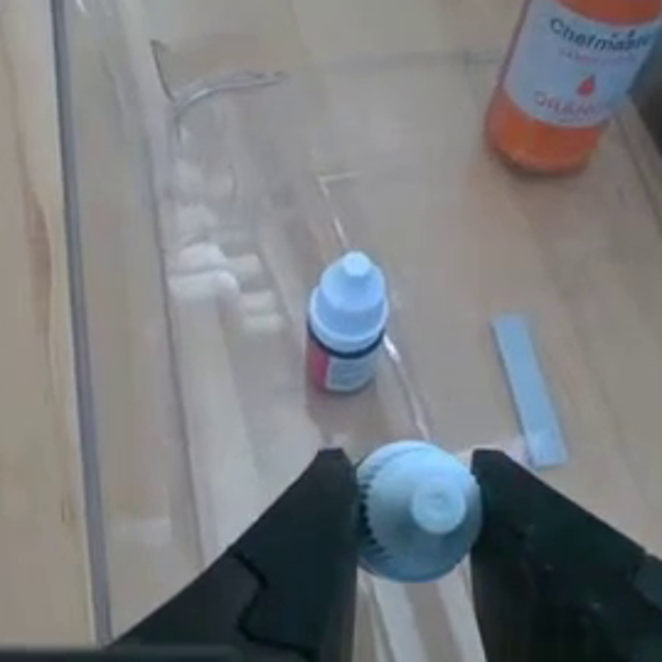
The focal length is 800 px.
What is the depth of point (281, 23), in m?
0.248
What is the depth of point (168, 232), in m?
0.216
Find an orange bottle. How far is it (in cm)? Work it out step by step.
Pixel: (596, 45)
Edge pixels: (525, 6), (640, 67)
Size in pixels = √((640 − 525)² + (67 − 6)²) = 130 px
True size ≈ 3.2 cm
Depth = focal length × true size ÷ size in pixels = 800 × 3.2 ÷ 130 = 19.7 cm
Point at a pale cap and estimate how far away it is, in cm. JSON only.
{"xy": [417, 508], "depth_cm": 9.4}
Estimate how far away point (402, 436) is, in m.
0.197
